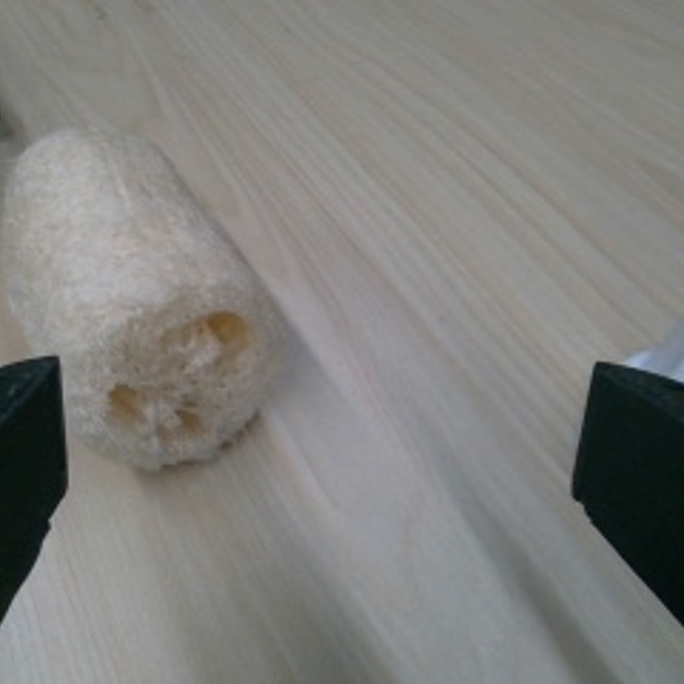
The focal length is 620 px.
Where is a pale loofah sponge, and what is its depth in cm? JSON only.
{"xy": [141, 300], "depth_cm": 14.3}
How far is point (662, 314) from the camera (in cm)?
20.9
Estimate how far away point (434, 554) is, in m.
0.17
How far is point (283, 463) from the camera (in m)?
0.18
